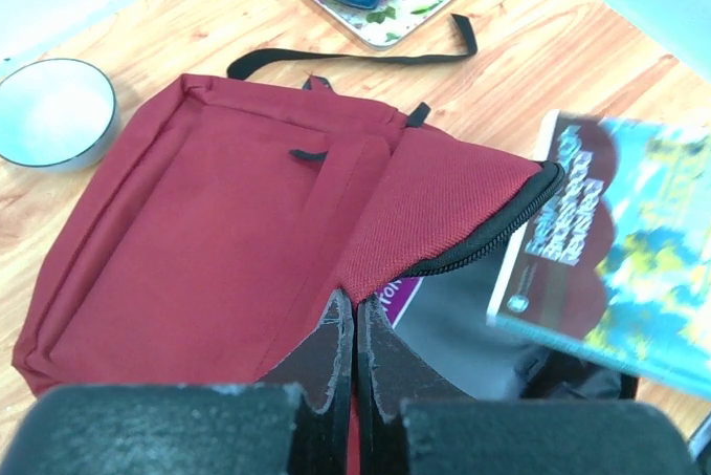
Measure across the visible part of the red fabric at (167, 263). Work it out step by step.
True span ≈ 35.4 cm
Edges: (17, 366), (393, 109)
Span in pixels = √((393 − 17)² + (366 − 109)²) = 455 px
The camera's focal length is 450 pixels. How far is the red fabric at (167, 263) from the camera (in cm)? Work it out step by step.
Depth = focal length × true span / span in pixels = 450 × 35.4 / 455 = 35.0 cm
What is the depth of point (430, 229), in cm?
14.6
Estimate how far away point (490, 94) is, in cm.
48.6
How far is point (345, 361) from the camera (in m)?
0.090
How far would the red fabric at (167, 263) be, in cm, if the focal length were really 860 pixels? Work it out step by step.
Depth = focal length × true span / span in pixels = 860 × 35.4 / 455 = 66.9 cm
